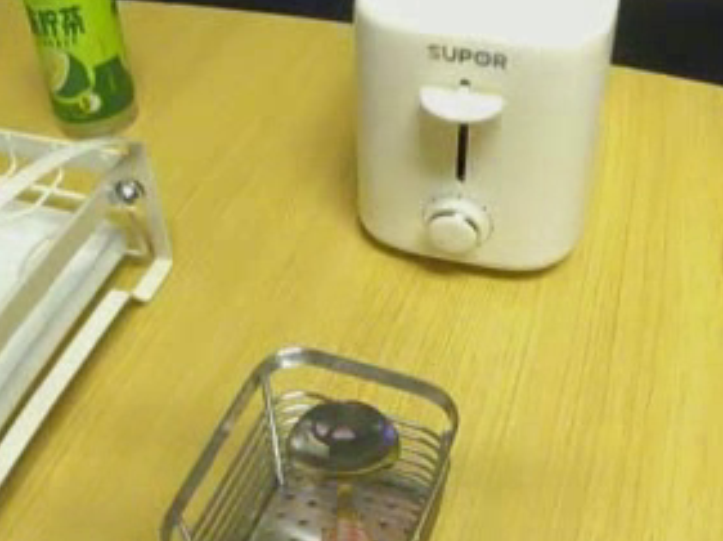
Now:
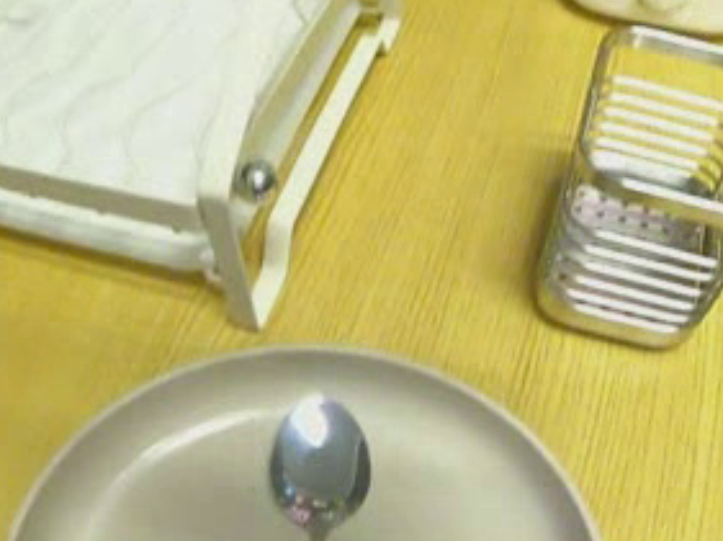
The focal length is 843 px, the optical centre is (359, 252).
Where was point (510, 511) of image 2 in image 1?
out of view
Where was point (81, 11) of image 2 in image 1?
out of view
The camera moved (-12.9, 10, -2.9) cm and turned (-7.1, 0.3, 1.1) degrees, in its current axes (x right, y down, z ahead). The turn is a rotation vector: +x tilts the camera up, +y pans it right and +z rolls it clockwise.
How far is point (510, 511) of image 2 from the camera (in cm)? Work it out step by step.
Same point in image 1: out of view, so can't triangulate
Depth by eye ≈ 26.2 cm
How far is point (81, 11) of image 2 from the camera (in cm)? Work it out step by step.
Same point in image 1: out of view, so can't triangulate
Depth by eye ≈ 47.3 cm
